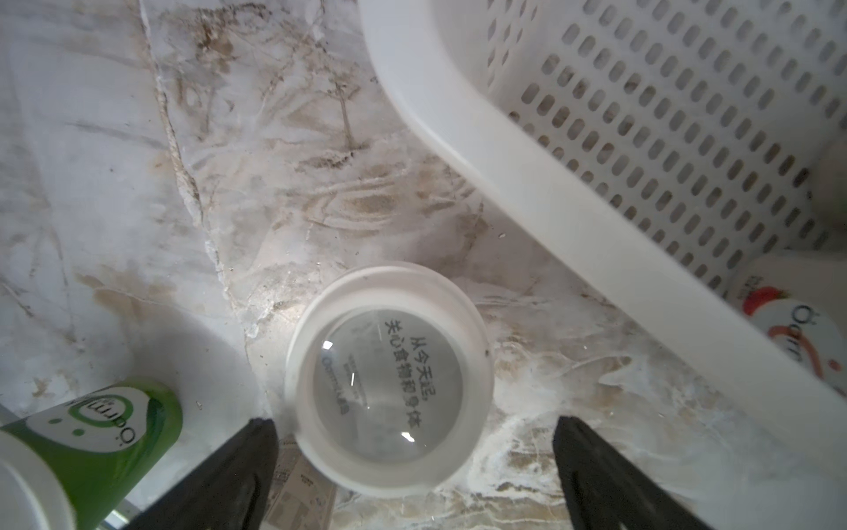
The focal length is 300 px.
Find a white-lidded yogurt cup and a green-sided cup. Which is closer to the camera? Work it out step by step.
White-lidded yogurt cup: pixel (389, 380), depth ≈ 10.4 cm
Green-sided cup: pixel (96, 435), depth ≈ 13.5 cm
Comparison: 10.4 < 13.5
Closer: white-lidded yogurt cup
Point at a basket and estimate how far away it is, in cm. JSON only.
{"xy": [551, 207], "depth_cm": 5.9}
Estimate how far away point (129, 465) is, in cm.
14.3
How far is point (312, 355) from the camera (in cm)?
9.3
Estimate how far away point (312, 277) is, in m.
0.169
